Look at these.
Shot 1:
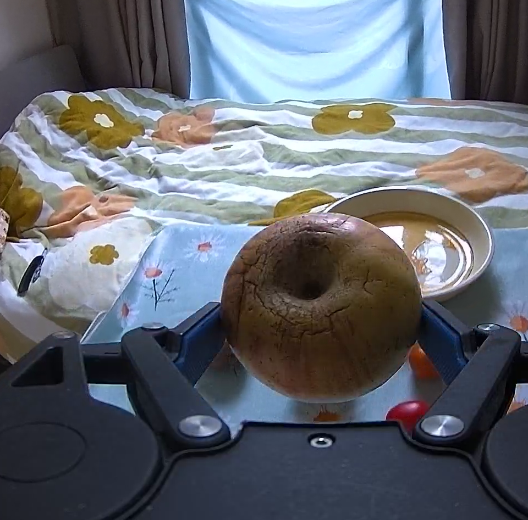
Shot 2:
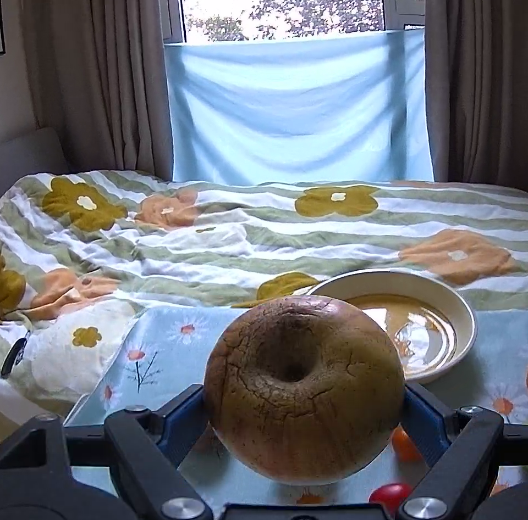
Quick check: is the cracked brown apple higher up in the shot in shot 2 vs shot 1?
no
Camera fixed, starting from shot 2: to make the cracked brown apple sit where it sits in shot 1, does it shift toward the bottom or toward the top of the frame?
toward the top
